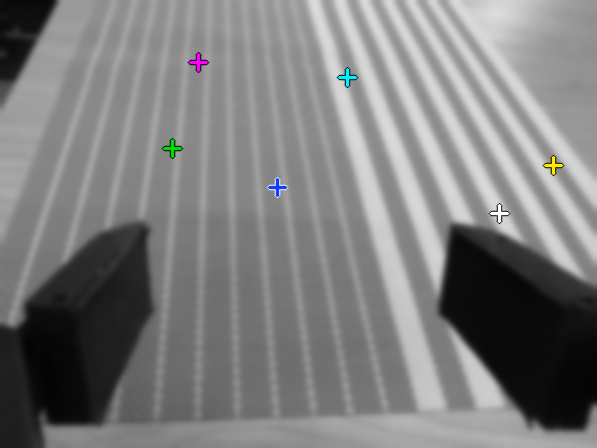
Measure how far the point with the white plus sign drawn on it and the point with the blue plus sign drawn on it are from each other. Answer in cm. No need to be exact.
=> 11
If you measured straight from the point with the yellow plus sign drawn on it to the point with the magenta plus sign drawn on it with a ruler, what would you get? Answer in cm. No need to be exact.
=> 22
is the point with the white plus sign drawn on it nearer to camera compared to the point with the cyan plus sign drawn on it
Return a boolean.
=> True
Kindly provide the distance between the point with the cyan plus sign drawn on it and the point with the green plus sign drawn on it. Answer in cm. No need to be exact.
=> 13
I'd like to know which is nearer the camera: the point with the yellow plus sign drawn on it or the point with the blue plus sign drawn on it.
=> point with the blue plus sign drawn on it
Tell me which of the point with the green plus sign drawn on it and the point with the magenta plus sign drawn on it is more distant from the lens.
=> point with the magenta plus sign drawn on it
